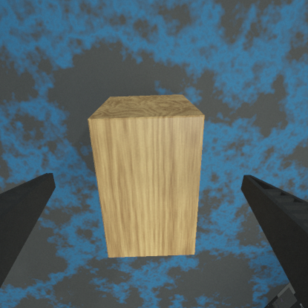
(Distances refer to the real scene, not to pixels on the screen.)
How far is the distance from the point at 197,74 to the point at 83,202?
131 mm

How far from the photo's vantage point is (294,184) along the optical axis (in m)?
0.178

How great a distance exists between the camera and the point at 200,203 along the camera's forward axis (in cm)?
18.2

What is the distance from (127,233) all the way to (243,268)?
0.524 feet

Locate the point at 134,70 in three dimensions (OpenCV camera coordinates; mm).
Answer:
(-13, -53, 140)

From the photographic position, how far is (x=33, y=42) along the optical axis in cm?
13.1

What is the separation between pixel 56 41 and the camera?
13.2cm

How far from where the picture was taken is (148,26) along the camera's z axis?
5.13 inches

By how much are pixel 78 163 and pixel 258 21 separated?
15.1 cm

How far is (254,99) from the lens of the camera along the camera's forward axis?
15.0 centimetres

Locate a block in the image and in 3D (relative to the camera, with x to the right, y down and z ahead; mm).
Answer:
(147, 173), at (-3, 9, 100)

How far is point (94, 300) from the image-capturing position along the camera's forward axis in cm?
22.7

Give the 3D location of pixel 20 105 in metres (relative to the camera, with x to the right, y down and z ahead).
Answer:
(-0.091, -0.033, 0.146)

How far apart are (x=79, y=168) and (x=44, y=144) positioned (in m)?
0.030

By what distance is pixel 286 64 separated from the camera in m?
0.142
